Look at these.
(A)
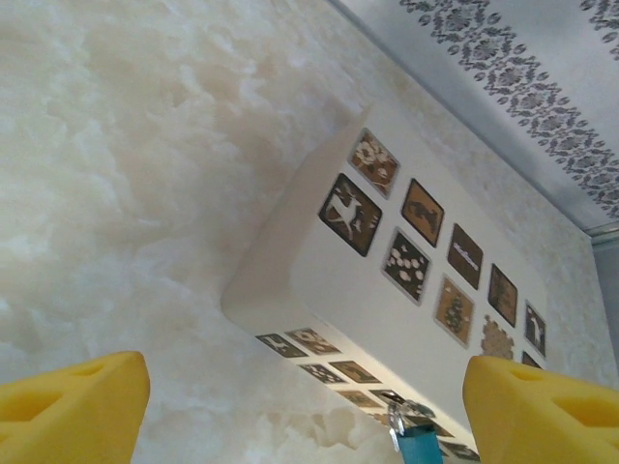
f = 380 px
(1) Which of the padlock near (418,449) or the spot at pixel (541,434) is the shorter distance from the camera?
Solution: spot at pixel (541,434)
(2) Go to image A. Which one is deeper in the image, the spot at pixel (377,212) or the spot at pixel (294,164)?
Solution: spot at pixel (294,164)
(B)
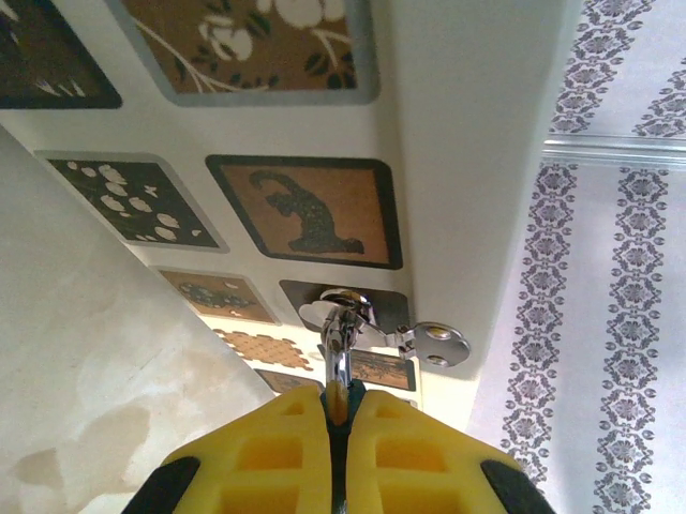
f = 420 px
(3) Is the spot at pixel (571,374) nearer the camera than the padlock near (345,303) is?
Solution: No.
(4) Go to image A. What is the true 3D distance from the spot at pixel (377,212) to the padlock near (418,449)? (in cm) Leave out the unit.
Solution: 15.6
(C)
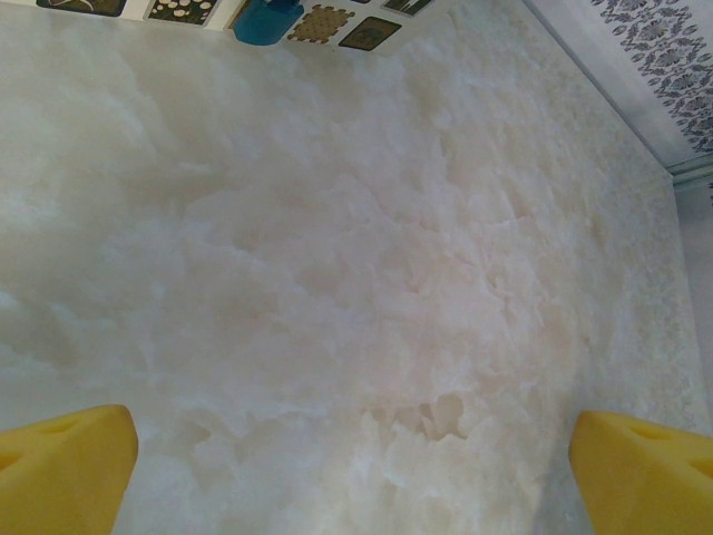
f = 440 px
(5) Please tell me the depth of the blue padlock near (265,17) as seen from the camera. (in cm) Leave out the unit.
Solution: 19.5
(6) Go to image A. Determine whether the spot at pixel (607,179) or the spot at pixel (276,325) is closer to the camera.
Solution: spot at pixel (276,325)
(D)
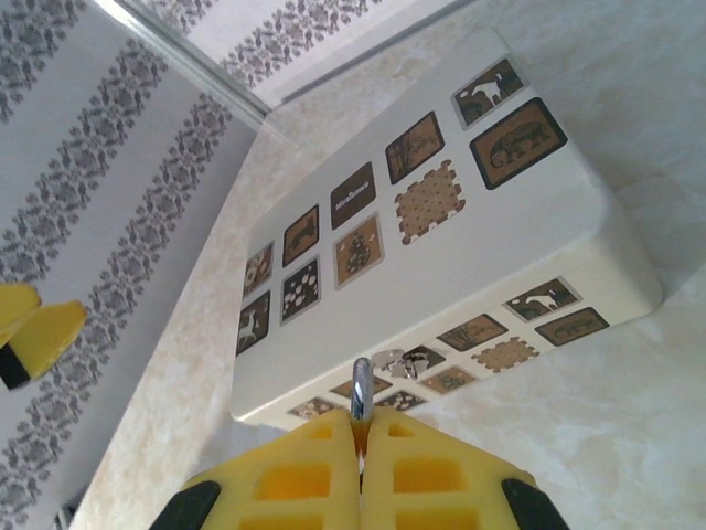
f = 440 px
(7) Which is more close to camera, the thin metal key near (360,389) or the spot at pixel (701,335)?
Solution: thin metal key near (360,389)
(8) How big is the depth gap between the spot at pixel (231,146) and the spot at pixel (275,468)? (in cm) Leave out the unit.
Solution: 75.0
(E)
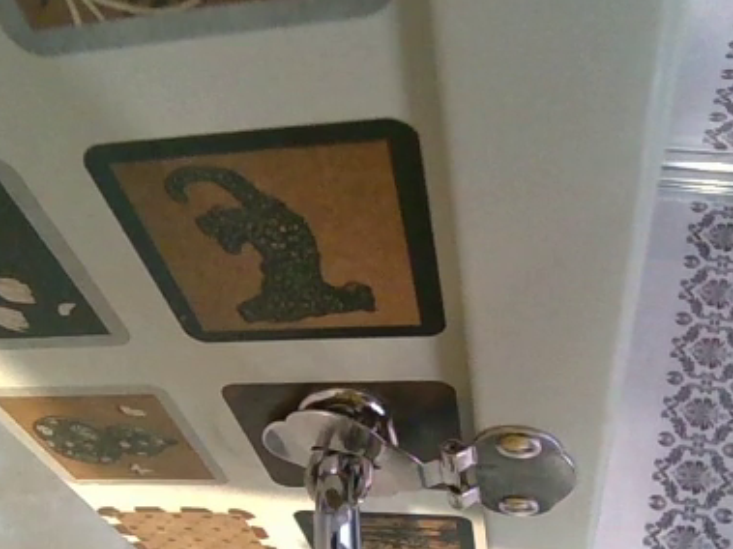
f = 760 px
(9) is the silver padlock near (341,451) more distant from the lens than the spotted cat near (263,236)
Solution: Yes.
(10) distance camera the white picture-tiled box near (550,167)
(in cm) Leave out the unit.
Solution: 5.7
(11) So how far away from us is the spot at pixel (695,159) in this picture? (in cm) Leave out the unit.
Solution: 77.6
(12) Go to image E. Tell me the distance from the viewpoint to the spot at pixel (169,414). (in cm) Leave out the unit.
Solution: 9.7
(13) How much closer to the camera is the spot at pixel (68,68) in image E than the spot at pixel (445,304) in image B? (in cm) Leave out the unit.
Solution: 2.3
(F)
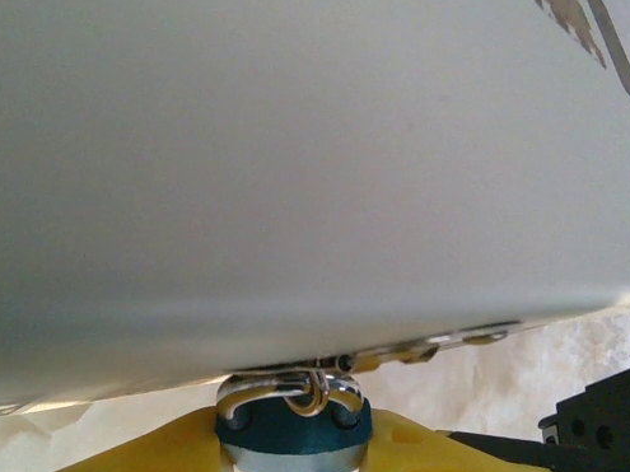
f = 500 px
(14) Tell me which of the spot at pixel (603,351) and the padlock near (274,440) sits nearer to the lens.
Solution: padlock near (274,440)
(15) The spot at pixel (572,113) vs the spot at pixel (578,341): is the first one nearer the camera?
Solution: Yes.
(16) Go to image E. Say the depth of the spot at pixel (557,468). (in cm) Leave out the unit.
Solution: 8.8
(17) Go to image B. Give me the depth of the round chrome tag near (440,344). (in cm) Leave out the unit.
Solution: 9.5
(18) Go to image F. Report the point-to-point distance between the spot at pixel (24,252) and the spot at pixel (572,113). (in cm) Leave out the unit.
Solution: 8.9
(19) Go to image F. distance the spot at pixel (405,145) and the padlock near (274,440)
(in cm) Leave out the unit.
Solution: 4.9
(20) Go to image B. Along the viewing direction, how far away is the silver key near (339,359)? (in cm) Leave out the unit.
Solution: 8.8
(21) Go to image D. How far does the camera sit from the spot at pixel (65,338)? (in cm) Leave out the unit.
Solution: 33.9
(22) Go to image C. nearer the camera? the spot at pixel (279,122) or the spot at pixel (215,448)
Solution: spot at pixel (215,448)
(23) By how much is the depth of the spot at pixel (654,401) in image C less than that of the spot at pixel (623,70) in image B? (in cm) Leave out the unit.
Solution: 7.4
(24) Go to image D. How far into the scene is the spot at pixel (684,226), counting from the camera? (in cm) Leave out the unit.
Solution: 21.6
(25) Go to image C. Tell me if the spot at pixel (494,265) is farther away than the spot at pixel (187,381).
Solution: Yes.
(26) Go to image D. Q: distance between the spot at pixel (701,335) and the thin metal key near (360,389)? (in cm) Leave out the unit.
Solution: 18.5
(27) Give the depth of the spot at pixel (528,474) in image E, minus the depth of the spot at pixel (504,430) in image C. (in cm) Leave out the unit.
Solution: -20.3
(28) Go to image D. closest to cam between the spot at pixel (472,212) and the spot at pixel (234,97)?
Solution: spot at pixel (472,212)
